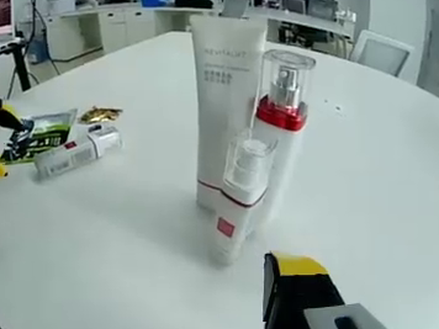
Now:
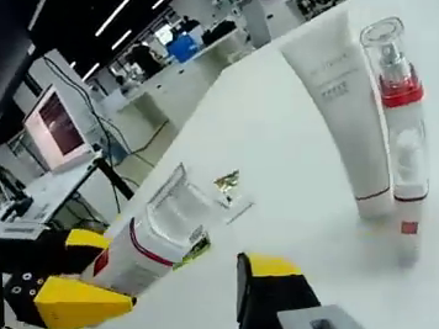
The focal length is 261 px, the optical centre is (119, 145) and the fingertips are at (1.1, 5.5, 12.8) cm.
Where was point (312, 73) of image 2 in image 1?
[207, 50]
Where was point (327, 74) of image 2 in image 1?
[219, 59]
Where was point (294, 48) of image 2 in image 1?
[204, 24]
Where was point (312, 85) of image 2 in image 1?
[201, 60]
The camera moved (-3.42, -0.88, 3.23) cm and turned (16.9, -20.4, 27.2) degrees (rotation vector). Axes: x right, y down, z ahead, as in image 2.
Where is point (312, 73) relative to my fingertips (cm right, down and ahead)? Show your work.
Same point in image 1: (207, 50)
Lens distortion: too large to triangulate
Depth ~ 14.1 cm
Right of the camera ~ 13.5 cm
Down from the camera ~ -5.0 cm
From the fingertips = (right, down, depth) - fingertips = (13.5, -5.0, 14.1) - (1.1, 5.5, 12.8) = (12.4, -10.5, 1.3) cm
Is that point where the fingertips would close? no
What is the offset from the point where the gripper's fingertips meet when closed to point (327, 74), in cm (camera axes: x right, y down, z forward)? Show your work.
Same point in image 1: (219, 59)
Lens distortion: too large to triangulate
Depth ~ 13.4 cm
Right of the camera ~ 14.4 cm
Down from the camera ~ -4.9 cm
From the fingertips = (right, down, depth) - fingertips = (14.4, -4.9, 13.4) - (1.1, 5.5, 12.8) = (13.3, -10.4, 0.6) cm
Is that point where the fingertips would close? no
